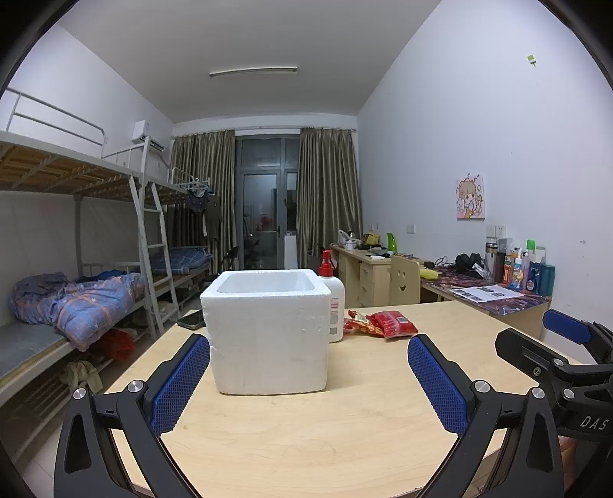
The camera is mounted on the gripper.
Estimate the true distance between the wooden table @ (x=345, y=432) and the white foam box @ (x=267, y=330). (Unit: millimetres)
About 169 mm, straight-line.
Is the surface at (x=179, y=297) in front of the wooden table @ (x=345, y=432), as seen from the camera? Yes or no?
No.
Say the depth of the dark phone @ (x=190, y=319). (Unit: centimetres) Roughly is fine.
Close to 57 cm.
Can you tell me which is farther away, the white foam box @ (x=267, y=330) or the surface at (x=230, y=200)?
The surface at (x=230, y=200) is further.
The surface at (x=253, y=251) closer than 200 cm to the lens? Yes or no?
No.
